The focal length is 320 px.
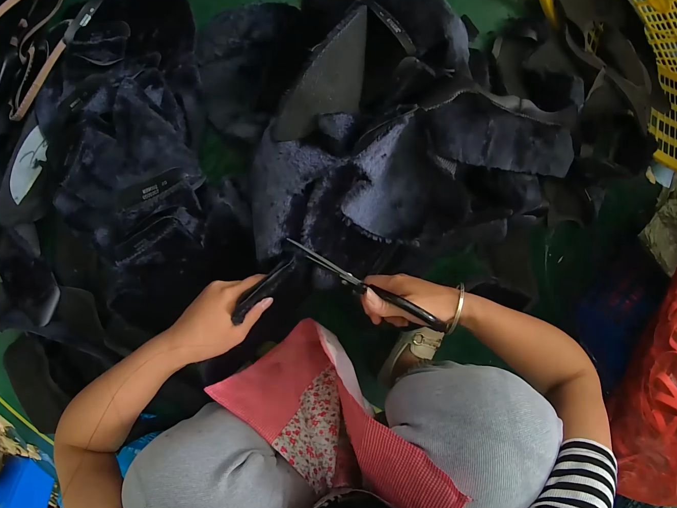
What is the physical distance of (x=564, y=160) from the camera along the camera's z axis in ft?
1.32

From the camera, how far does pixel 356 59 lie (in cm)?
29.9

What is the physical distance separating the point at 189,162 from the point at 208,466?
32.8cm

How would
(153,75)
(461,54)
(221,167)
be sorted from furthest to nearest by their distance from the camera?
(221,167) > (461,54) > (153,75)

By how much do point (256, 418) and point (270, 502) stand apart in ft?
0.32

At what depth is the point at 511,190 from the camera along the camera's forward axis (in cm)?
39.0

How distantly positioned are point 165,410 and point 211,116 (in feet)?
2.18

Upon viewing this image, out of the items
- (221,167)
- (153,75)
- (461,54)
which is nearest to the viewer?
(153,75)

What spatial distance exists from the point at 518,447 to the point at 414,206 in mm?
304

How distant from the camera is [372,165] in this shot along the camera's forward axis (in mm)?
337

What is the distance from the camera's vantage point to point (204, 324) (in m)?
0.28

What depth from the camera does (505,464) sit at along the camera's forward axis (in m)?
0.15

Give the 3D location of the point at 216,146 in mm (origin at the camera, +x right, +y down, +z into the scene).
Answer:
(-177, -159, 417)

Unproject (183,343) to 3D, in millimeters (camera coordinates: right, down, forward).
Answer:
(-147, 85, 264)

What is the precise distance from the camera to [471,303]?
1.013 feet

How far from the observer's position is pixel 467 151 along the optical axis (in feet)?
1.09

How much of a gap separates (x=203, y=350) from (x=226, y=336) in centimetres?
2.7

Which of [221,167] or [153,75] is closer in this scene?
[153,75]

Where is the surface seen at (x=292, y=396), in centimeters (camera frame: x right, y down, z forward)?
(-5.5, 17.4, 35.4)

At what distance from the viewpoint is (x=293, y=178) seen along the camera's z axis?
1.036 ft

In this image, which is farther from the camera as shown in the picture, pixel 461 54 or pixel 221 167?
pixel 221 167

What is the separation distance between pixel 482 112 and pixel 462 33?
12.4 centimetres
